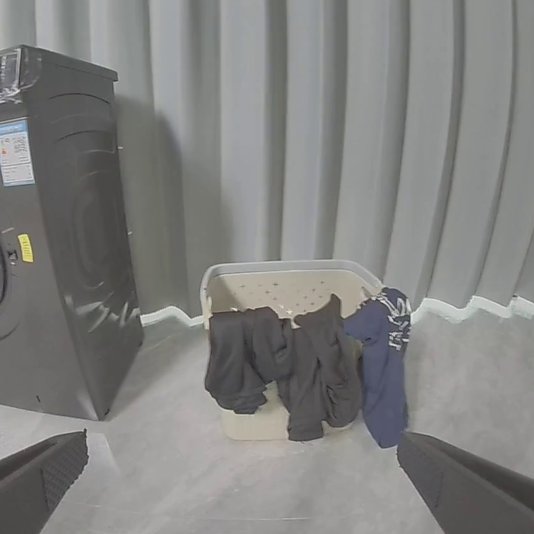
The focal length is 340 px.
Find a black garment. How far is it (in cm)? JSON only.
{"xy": [322, 390], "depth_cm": 58.7}
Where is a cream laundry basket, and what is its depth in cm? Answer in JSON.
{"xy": [292, 287], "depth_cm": 82.8}
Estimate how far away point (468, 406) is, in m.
0.760
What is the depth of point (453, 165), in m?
0.993
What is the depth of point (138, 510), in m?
0.564
